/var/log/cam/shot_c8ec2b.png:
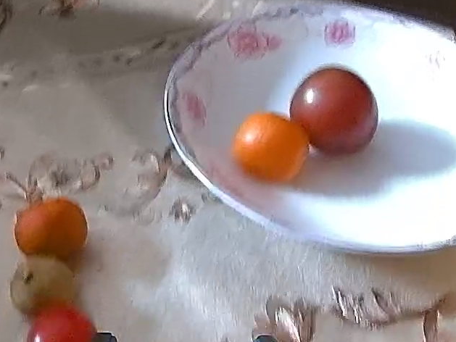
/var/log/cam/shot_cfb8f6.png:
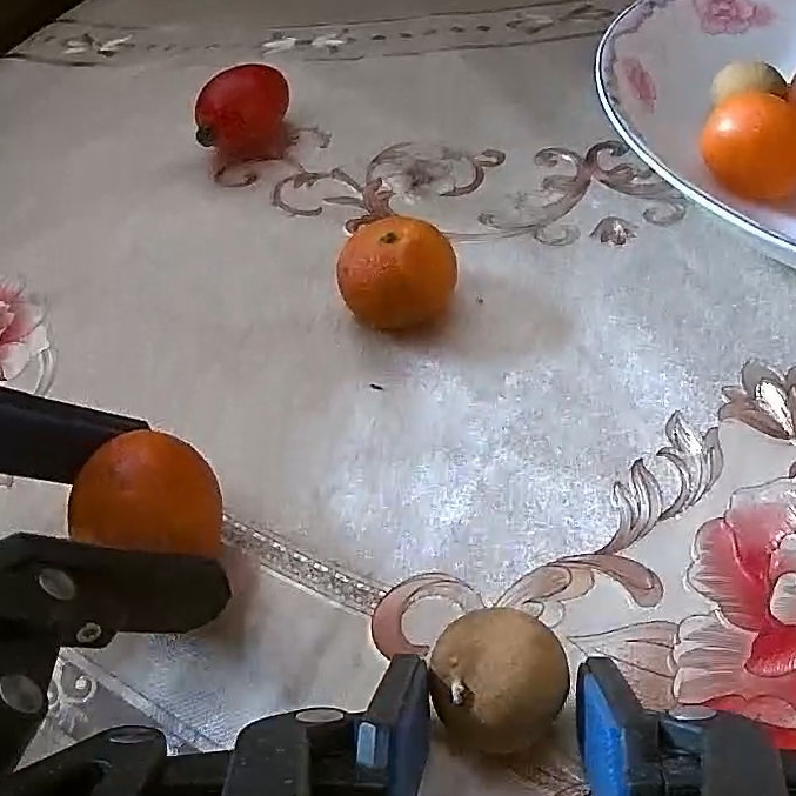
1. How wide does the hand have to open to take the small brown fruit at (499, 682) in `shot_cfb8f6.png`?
Roughly 0.9in.
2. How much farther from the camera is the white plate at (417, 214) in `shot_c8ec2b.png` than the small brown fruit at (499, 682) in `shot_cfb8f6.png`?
3.9in.
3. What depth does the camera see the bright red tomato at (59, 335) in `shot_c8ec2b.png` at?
Roughly 7.3in.
